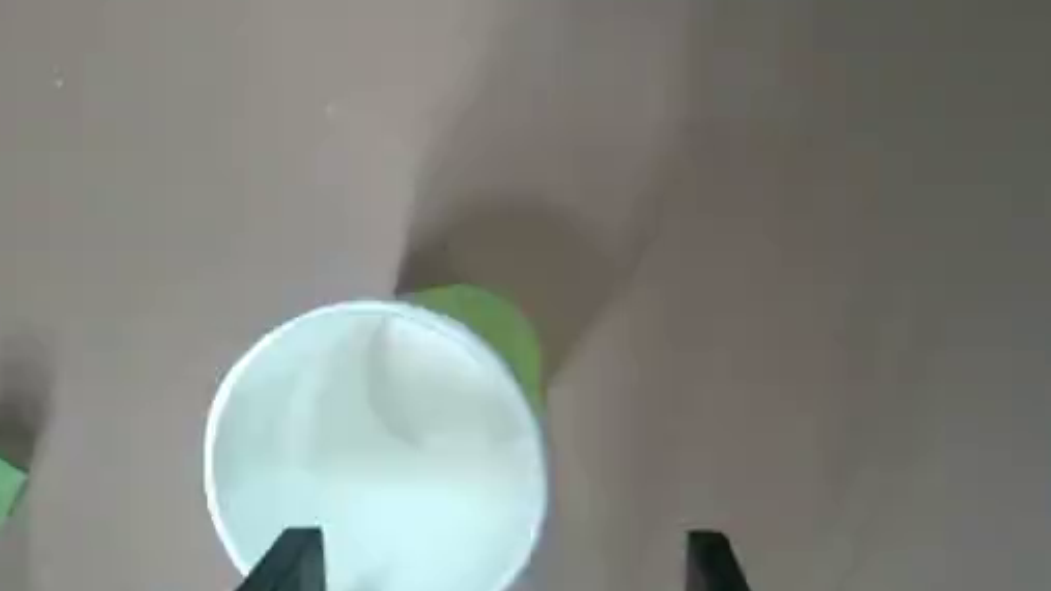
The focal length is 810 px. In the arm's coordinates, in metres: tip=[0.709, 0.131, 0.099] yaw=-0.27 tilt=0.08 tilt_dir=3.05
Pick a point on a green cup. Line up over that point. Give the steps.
Green cup: pixel (380, 471)
Where the gripper would land: (512, 544)
Offset right in the picture: about -0.047 m
Offset up in the picture: about -0.010 m (measured in the arm's xy plane; from this camera angle, the point appears above the landing spot)
Picture right, in the arm's axes = (cos(yaw), sin(yaw)) = (cos(-0.27), sin(-0.27)) = (0.964, -0.267)
Picture up, in the arm's axes = (-sin(yaw), cos(yaw)) = (0.267, 0.964)
Move = offset right * picture right + offset up * picture up = -0.047 * (0.964, -0.267) + (-0.010) * (0.267, 0.964) = (-0.048, 0.003) m
Target = tip + move = (0.709, 0.131) + (-0.048, 0.003) = (0.661, 0.134) m
Length of the move = sqrt((-0.048)^2 + 0.003^2) = 0.048 m
Lined up before moving (within 0.02 m)? 0.048 >= 0.02, so no
